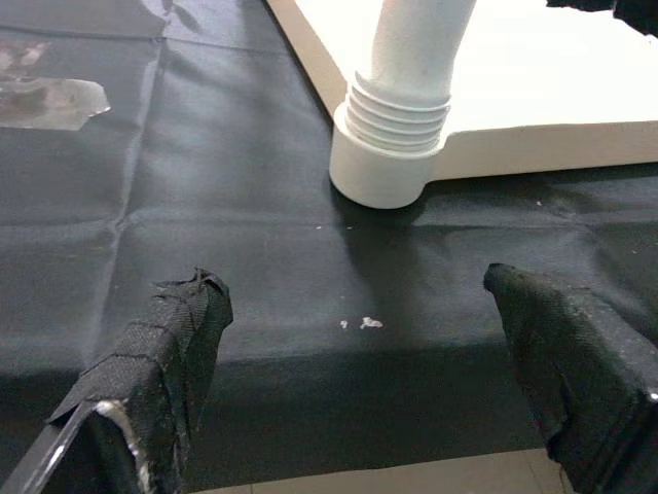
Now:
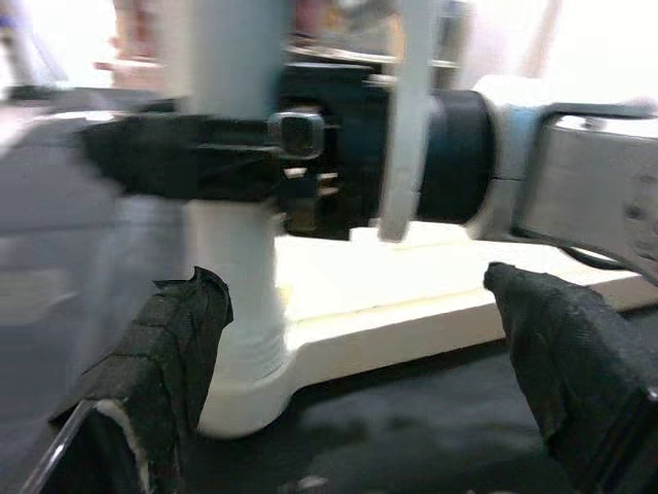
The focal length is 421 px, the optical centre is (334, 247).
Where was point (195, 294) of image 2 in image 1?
on the gripper
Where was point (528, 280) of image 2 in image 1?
on the gripper
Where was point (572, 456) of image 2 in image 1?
on the gripper
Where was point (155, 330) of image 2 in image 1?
on the gripper
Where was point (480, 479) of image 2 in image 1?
hidden
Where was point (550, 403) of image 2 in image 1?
on the gripper
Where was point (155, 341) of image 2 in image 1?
on the gripper
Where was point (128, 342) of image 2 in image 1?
on the gripper
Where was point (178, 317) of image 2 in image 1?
on the gripper
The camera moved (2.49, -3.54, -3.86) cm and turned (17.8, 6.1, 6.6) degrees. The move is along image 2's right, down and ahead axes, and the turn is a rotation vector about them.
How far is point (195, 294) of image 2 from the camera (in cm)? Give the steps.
Match in image 1: it moves with the camera, so can't triangulate
Depth by eye ~ 8.6 cm
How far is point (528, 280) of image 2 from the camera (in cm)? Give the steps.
Match in image 1: it moves with the camera, so can't triangulate
Depth by eye ~ 9.1 cm
